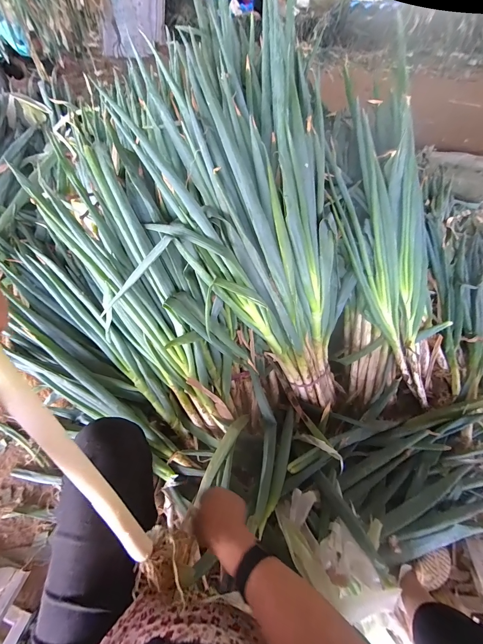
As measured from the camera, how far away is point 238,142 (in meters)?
0.535

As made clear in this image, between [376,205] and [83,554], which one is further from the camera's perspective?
[376,205]

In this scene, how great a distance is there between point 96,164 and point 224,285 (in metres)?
0.359

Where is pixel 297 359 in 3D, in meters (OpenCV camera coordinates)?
(0.155, 0.103, 0.758)

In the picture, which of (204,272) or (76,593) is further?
(204,272)

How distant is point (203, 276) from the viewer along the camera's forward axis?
0.612 meters

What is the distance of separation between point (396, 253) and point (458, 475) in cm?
65.5

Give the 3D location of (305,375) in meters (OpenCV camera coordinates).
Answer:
(0.181, 0.153, 0.786)

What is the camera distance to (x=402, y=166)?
703mm

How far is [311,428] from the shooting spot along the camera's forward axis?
2.502 ft

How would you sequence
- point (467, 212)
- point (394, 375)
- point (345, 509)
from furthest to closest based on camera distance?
point (467, 212)
point (394, 375)
point (345, 509)

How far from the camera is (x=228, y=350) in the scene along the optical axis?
0.706 m

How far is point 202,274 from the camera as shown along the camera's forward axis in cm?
60.9

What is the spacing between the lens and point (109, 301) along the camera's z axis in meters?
0.611

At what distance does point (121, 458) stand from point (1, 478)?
65.6 cm

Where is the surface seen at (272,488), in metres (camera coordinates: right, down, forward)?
(0.070, 0.374, 0.618)

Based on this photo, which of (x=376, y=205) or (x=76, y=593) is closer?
(x=76, y=593)

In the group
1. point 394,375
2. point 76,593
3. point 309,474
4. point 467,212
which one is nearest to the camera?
point 76,593

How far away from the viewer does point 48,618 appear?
31.7 cm

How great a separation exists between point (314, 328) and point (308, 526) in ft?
1.475

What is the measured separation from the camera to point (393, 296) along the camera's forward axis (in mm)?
840

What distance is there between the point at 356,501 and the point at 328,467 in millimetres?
98

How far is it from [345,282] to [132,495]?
0.735 meters
